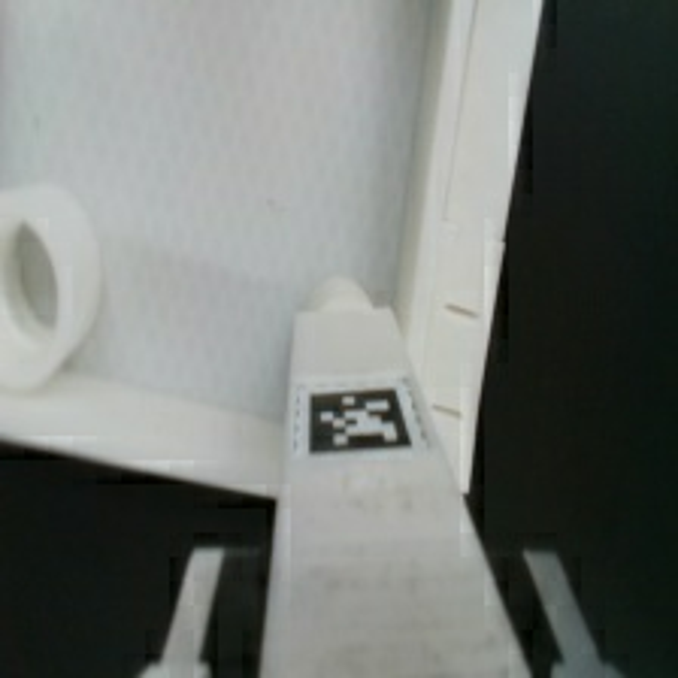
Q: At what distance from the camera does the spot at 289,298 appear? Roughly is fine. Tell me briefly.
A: Roughly 18 cm.
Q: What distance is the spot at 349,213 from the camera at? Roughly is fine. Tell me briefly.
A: Looks like 18 cm.
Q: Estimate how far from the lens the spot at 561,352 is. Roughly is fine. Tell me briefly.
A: Close to 20 cm.
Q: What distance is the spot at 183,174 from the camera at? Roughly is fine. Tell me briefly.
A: 17 cm, roughly.
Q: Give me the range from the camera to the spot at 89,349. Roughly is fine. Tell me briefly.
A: Roughly 17 cm.
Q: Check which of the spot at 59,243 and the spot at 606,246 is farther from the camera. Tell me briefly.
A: The spot at 606,246 is further.
